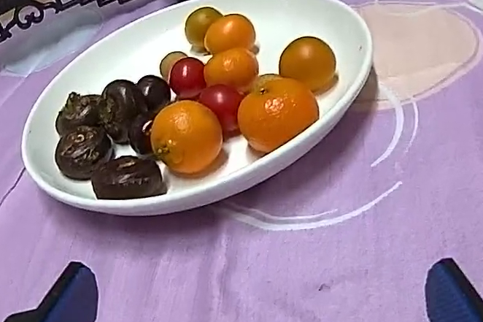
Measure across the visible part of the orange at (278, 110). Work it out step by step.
Real size ≈ 4.3 cm
Edge pixels: (242, 134), (309, 90)
Apparent size = √((309 - 242)² + (134 - 90)²) = 80 px
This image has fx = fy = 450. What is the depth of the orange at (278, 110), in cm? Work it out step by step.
Depth = focal length × real size / apparent size = 450 × 4.3 / 80 = 24.2 cm
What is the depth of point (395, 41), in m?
0.332
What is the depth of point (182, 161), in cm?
24.6
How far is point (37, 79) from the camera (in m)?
0.453
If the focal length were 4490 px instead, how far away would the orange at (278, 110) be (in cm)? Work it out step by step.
Depth = focal length × real size / apparent size = 4490 × 4.3 / 80 = 241.3 cm
